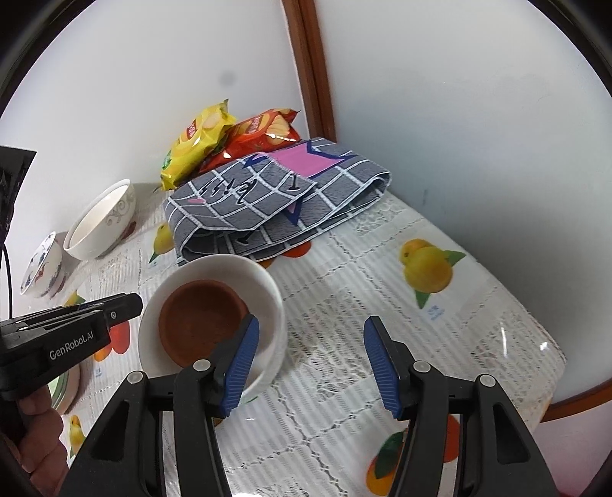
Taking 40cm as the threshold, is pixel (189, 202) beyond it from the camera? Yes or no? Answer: no
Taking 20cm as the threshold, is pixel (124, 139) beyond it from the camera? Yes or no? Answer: yes
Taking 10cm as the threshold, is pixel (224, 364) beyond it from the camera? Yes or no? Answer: no
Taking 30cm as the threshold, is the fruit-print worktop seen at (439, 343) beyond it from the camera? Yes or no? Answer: no
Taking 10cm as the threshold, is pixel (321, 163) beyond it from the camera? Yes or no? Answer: yes
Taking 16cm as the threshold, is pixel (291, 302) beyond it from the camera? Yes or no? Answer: yes
